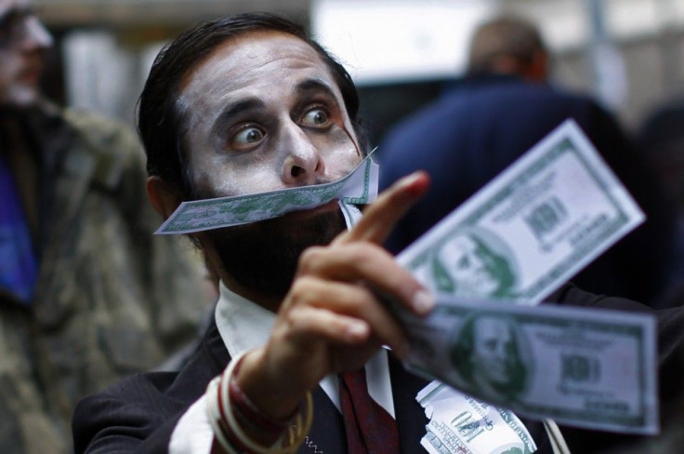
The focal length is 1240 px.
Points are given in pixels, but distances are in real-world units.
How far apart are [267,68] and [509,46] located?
2.62m

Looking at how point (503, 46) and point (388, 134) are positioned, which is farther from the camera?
point (388, 134)

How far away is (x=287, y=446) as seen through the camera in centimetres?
184

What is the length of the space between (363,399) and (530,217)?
68 cm

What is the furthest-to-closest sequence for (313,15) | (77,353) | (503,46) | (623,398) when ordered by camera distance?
(313,15) → (503,46) → (77,353) → (623,398)

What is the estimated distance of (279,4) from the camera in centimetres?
724

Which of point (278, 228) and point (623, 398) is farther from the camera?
point (278, 228)

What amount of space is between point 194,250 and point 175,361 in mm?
528

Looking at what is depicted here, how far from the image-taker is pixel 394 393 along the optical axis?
230 cm

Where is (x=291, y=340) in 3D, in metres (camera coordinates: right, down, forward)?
(-0.07, 0.16, 1.72)

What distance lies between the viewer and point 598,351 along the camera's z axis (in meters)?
1.60

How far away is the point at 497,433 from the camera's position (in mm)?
2195

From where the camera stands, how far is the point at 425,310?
5.24ft

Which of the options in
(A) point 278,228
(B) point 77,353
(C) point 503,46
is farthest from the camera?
(C) point 503,46

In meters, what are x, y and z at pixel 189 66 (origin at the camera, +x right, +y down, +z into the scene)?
(-0.32, -0.34, 2.61)

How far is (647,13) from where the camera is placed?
10.5 m

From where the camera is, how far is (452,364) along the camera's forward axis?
1653mm

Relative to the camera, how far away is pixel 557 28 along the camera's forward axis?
11234 mm

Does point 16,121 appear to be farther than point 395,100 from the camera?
No

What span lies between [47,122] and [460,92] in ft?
5.23

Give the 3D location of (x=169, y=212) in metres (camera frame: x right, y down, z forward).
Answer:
(-0.39, -0.03, 2.79)

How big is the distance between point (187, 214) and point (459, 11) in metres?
7.34

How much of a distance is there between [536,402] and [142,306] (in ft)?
9.42
